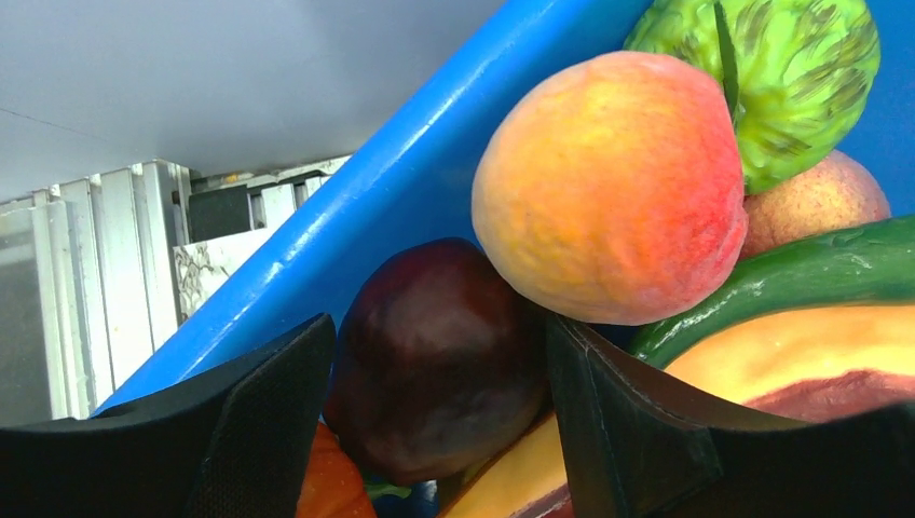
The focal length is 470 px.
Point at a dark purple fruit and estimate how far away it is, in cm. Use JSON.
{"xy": [439, 367], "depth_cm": 12.5}
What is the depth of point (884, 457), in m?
0.036
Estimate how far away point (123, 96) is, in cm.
20.5
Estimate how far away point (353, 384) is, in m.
0.133
